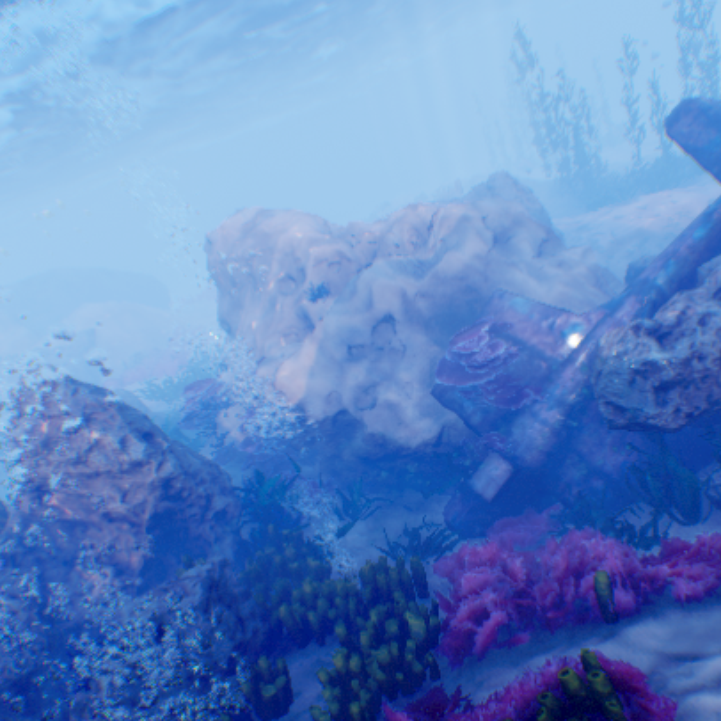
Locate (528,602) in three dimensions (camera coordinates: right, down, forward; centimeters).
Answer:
(192, 278, 601)

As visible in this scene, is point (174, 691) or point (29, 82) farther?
point (29, 82)

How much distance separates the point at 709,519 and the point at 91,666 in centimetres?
791

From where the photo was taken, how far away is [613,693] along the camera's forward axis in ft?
12.0

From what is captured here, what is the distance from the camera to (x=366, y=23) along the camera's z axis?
40.2 m

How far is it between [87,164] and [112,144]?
5544 mm

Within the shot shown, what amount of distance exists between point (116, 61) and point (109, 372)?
15.4 metres

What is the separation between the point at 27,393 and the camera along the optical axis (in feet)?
30.8

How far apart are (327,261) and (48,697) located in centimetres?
1145

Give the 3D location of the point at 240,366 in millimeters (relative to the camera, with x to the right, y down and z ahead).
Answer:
(-3363, 312, 17069)

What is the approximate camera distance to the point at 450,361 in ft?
37.8

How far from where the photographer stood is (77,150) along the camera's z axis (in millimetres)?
43722

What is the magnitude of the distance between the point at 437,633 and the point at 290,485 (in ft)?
19.9

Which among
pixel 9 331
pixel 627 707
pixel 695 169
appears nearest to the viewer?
pixel 627 707

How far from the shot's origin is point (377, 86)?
265 ft

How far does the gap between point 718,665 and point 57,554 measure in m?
9.50

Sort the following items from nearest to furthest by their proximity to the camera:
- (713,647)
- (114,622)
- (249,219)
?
(713,647), (114,622), (249,219)

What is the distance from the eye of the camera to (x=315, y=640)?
7.14 m

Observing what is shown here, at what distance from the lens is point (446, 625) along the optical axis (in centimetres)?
631

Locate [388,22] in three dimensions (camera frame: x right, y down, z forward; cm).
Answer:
(224, -2257, 4234)

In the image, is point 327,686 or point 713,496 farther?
point 713,496

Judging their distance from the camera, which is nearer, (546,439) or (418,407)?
(546,439)

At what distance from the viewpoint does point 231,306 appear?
18.8m
